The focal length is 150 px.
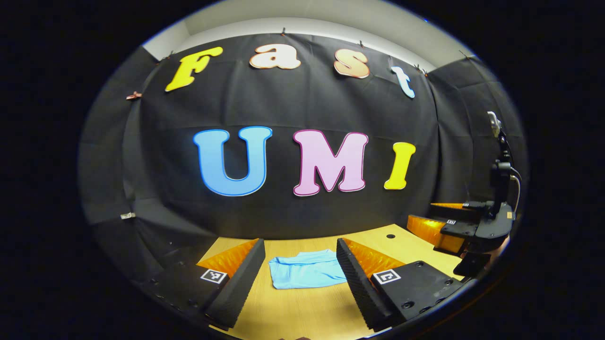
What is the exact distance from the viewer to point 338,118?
2.034 feet

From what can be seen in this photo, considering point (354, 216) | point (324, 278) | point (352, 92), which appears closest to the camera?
point (324, 278)

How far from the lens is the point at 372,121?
65.1cm

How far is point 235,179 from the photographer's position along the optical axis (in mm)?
579

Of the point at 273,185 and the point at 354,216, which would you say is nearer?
the point at 273,185

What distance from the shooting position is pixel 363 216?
78.5 centimetres

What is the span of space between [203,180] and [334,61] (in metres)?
0.905

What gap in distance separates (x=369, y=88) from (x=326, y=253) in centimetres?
95.3

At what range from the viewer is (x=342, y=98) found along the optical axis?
607 millimetres

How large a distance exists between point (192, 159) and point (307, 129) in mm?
511

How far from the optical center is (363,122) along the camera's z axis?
2.113ft

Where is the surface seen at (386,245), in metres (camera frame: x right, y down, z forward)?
(0.431, 0.438, 0.647)

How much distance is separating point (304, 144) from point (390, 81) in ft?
2.246

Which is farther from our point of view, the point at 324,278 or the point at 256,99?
the point at 256,99

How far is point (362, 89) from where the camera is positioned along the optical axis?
0.612m

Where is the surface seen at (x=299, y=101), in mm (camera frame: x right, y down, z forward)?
(-25, -340, 572)

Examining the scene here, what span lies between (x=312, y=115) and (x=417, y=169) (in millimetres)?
751

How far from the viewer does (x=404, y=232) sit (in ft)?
2.473

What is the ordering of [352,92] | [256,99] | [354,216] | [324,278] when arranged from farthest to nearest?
1. [354,216]
2. [352,92]
3. [256,99]
4. [324,278]

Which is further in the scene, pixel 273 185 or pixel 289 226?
pixel 289 226

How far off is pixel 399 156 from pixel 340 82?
0.537 metres

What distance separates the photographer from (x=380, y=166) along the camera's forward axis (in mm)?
713

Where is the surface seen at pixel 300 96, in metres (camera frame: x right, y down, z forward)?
(-0.023, -0.369, 0.568)
